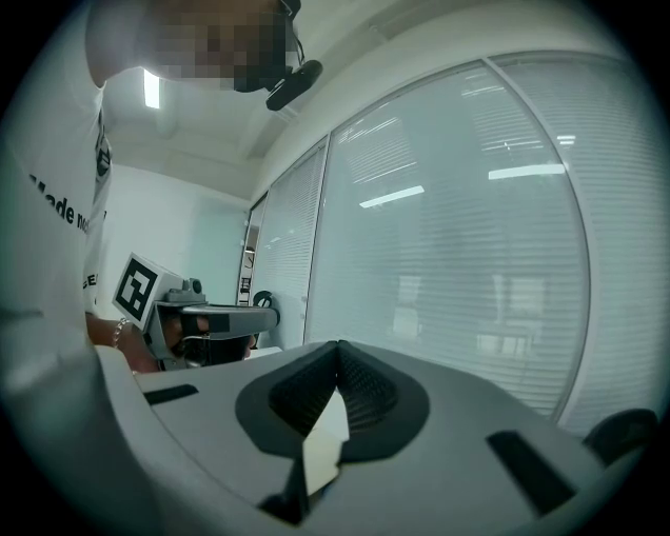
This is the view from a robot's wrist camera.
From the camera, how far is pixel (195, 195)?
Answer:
In this image, the depth of pixel (195, 195) is roughly 1689mm.
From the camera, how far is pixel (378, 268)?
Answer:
In this image, the depth of pixel (378, 268) is roughly 567mm.
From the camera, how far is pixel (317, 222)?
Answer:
In this image, the depth of pixel (317, 222) is roughly 853mm.
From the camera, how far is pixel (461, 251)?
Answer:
In this image, the depth of pixel (461, 251) is roughly 375mm.
